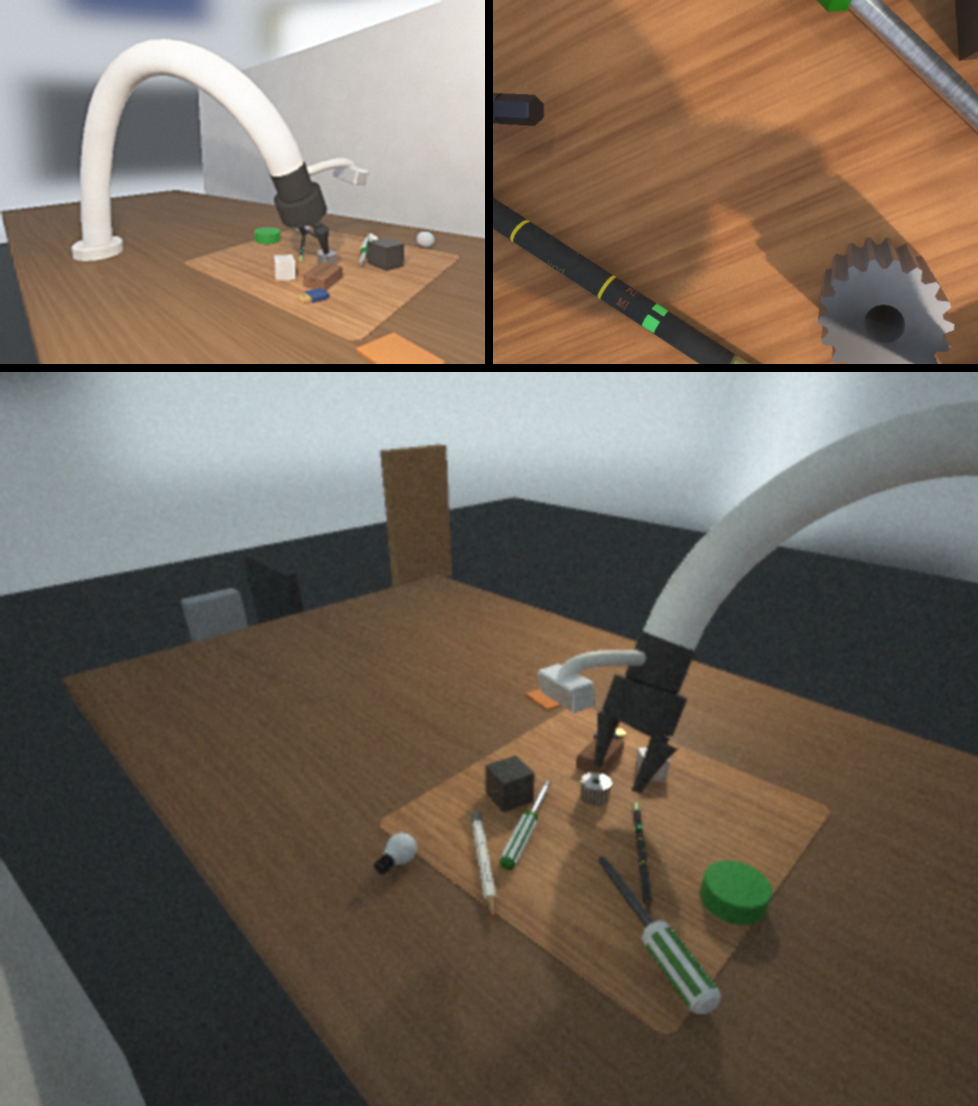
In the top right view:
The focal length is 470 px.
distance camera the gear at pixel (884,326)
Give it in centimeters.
The gear at pixel (884,326) sits about 11.8 cm away.
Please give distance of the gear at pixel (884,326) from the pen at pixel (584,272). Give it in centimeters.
I'd say 8.6 cm.
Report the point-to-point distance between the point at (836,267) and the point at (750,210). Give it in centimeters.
Around 3.0 cm.
